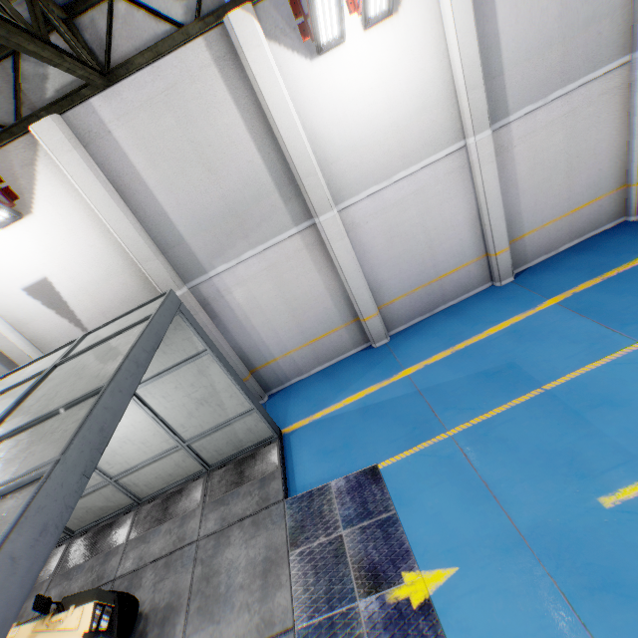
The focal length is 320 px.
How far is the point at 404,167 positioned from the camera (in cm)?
755

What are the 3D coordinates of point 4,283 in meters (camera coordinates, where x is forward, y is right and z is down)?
(7.16, -7.06, -0.79)

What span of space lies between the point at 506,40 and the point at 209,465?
11772 mm

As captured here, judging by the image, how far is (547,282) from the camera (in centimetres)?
852

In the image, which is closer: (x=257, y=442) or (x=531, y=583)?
(x=531, y=583)

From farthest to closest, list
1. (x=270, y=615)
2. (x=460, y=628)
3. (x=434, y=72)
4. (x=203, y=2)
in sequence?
1. (x=434, y=72)
2. (x=203, y=2)
3. (x=270, y=615)
4. (x=460, y=628)

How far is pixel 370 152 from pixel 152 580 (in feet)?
33.0

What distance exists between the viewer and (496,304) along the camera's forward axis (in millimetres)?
8680

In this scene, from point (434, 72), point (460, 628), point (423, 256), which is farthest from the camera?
point (423, 256)

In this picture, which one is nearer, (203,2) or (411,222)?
(203,2)

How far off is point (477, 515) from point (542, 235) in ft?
25.5

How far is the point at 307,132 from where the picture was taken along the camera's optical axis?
6875 mm

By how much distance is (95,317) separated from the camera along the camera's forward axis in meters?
7.84

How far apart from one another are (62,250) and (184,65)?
4.67m

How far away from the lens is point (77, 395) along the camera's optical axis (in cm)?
384

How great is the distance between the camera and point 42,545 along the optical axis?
2266mm

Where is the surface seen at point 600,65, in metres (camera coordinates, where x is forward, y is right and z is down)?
(7.30, 6.45, -5.81)

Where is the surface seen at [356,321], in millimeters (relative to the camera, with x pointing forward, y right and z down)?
(9180, 1076, 72)

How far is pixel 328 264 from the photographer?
8.27m

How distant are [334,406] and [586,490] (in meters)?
5.02

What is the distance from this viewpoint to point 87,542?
308 inches

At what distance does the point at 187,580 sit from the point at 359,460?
3889 mm

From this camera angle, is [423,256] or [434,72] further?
[423,256]
